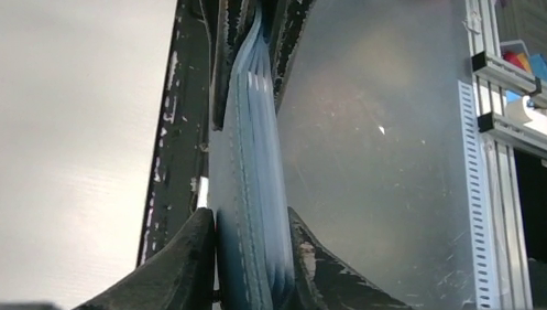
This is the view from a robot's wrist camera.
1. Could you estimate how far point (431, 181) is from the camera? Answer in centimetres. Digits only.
67.4
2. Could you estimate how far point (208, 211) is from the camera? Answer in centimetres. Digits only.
13.9
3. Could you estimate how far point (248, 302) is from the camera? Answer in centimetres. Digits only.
9.8
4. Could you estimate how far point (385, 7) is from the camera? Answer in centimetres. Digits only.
73.3
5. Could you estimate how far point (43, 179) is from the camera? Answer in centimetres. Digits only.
40.7
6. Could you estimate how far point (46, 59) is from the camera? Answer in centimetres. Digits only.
43.9
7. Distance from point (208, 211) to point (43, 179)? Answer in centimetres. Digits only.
32.5
